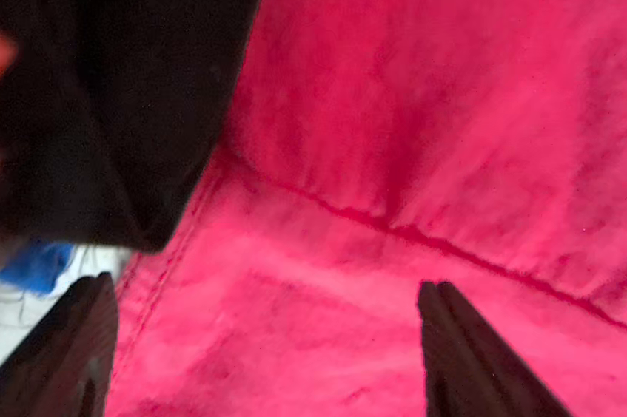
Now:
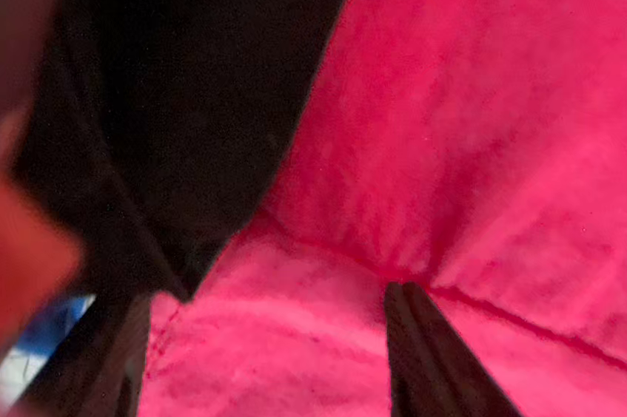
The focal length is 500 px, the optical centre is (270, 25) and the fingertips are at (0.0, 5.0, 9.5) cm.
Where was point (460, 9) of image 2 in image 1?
out of view
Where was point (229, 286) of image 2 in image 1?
[206, 228]
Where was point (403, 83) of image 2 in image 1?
[353, 40]
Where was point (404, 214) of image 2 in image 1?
[362, 159]
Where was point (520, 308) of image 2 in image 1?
[474, 247]
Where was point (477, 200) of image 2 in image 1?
[427, 145]
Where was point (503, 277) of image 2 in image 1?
[456, 218]
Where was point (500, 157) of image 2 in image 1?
[446, 105]
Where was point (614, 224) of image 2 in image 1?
[556, 166]
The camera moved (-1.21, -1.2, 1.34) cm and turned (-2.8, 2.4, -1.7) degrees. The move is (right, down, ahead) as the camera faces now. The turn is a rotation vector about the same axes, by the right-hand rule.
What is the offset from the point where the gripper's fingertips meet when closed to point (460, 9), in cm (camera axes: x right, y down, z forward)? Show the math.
Match in image 1: out of view, so can't triangulate
Estimated depth ≈ 9.5 cm
Right of the camera = (x - centre x) × depth / focal length = (460 - 270) × 9.5 / 500 = 3.6 cm
Down from the camera = (y - centre y) × depth / focal length = (9 - 25) × 9.5 / 500 = -0.3 cm
Offset = (right, down, depth) - fingertips = (3.6, -0.3, 9.5) - (0.0, 5.0, 9.5) = (3.6, -5.3, 0.0) cm
Between the fingers? no
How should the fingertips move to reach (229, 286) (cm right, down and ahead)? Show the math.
Match in image 1: (206, 228)
Lens distortion: small
With the camera's turn undone = (206, 228) rotated by (2.8, -2.4, 1.7) degrees = (180, 199)
Parallax in y = 199 - 286 = -87 px
Pixels from centre = 199 - 25 = 174 px
Depth = (focal length × move down - pixels from centre × move ahead) / parallax = (500 × (-1.2) - 174 × 1.34) / (-87) = (-600 - 233.16) / (-87) = -833.16 / (-87) = 9.6 cm
Right of the camera ≈ -0.8 cm
Down from the camera ≈ 4.7 cm
Offset = (right, down, depth) - fingertips = (-0.8, 4.7, 9.6) - (0.0, 5.0, 9.5) = (-0.8, -0.3, 0.1) cm
Between the fingers? yes
